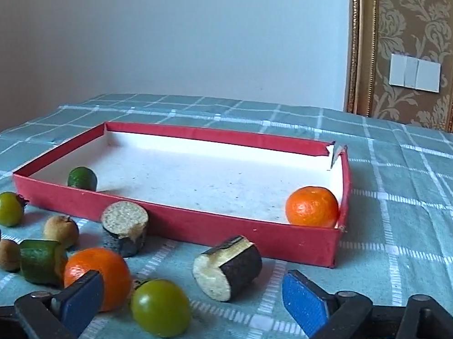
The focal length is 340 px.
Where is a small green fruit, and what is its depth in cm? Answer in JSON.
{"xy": [82, 178], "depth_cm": 31.8}
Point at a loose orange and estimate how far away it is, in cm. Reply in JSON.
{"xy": [116, 277], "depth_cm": 19.9}
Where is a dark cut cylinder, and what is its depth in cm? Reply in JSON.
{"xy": [227, 267], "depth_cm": 20.1}
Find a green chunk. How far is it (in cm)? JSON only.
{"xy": [42, 260], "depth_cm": 21.4}
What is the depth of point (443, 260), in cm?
23.1
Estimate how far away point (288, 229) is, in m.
0.23
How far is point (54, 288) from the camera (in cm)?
22.1
